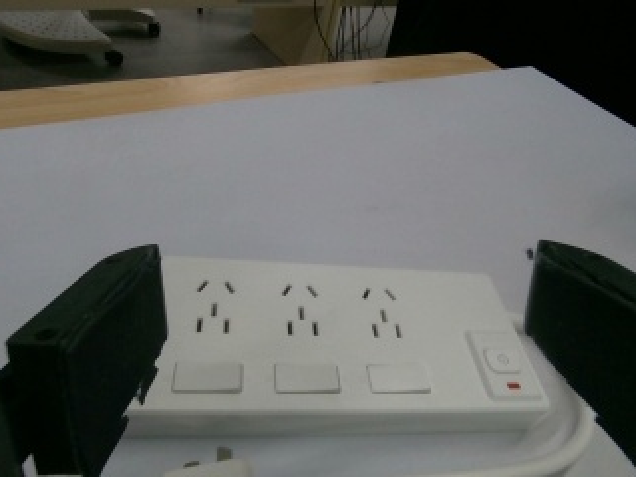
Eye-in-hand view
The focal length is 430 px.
Operator: Is the spot at x=581, y=122 more than 22 cm from where the picture was taken? Reply YES or NO.
Robot: YES
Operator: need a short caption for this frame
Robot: Wrist camera view of a power strip on a table between gripper fingers.
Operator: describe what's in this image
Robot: A white power strip with a row of sockets and switches lies on a pale tabletop between two dark gripper fingers, with part of a plug at the bottom edge and a wooden surface and some floor behind.
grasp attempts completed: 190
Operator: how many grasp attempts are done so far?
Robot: 190 grasp attempts have been completed.
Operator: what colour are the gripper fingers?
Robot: The gripper fingers are black.
Operator: Does the camera see the spot at x=416, y=251 at a greater distance than the strip @ x=326, y=344? Reply YES or NO.
Robot: YES
